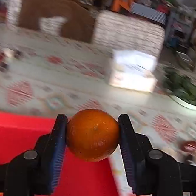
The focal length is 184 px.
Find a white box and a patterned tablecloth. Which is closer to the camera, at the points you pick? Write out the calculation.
White box: at (131, 69), depth ≈ 54.3 cm
Patterned tablecloth: at (22, 91), depth ≈ 42.5 cm
Depths: 42.5 < 54.3
Answer: patterned tablecloth
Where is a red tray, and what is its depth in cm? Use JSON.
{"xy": [10, 136], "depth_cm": 30.2}
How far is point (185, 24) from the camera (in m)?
3.738
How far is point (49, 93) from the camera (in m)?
0.451
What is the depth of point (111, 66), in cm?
54.6
